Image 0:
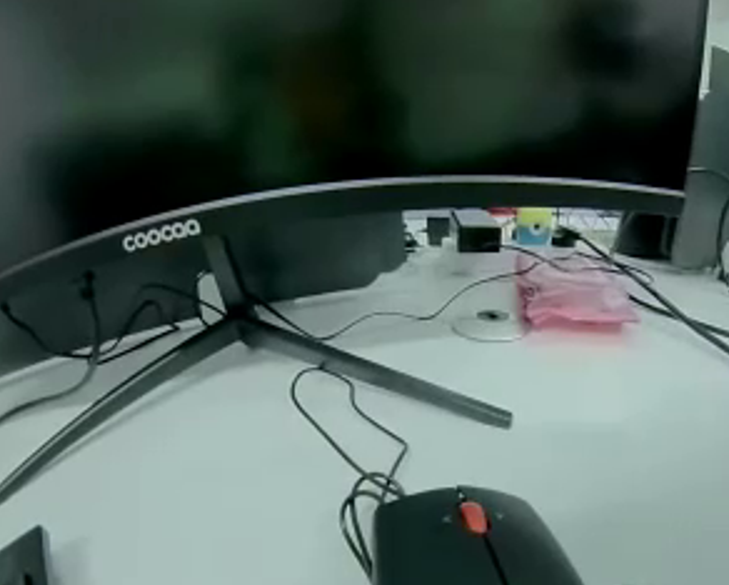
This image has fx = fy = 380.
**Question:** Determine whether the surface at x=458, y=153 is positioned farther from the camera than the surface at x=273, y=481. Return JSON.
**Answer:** {"result": true}

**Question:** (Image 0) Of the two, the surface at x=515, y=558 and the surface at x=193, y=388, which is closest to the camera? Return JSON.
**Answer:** {"result": "surface at x=515, y=558"}

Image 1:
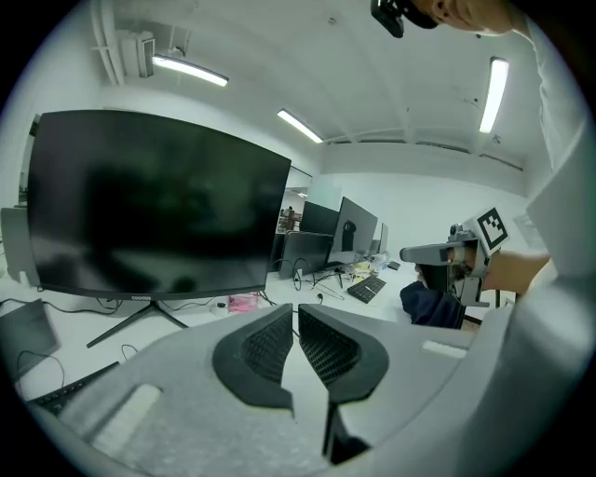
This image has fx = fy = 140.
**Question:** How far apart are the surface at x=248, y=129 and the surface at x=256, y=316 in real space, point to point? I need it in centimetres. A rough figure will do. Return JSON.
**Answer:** {"result_cm": 357}

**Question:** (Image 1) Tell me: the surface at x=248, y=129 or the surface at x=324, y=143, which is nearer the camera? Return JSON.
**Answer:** {"result": "surface at x=248, y=129"}

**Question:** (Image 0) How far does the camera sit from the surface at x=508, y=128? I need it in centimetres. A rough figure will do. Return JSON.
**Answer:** {"result_cm": 19}

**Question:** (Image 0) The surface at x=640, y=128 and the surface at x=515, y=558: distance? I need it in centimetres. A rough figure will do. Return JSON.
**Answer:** {"result_cm": 24}

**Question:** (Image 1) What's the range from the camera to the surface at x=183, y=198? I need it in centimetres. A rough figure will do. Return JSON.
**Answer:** {"result_cm": 21}

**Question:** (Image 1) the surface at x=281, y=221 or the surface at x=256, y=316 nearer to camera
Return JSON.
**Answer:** {"result": "surface at x=256, y=316"}

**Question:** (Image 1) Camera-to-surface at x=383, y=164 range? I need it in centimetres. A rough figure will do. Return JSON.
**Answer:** {"result_cm": 299}

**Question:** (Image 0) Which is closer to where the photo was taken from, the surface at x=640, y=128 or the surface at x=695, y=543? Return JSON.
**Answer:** {"result": "surface at x=695, y=543"}

